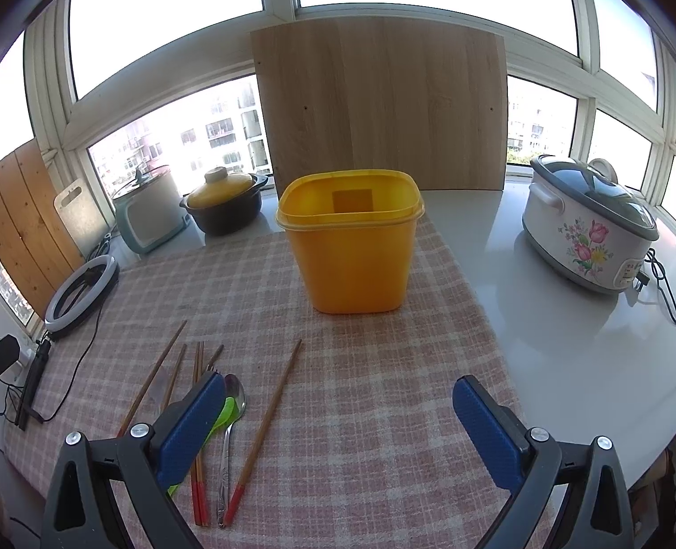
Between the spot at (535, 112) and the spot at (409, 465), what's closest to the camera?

The spot at (409, 465).

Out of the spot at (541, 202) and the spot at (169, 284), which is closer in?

The spot at (541, 202).

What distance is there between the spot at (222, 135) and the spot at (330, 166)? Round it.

32cm.

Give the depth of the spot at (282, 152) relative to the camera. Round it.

53cm.

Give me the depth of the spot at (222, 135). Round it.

61cm.

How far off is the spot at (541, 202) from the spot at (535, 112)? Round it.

54cm.

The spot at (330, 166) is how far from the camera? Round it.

56cm.

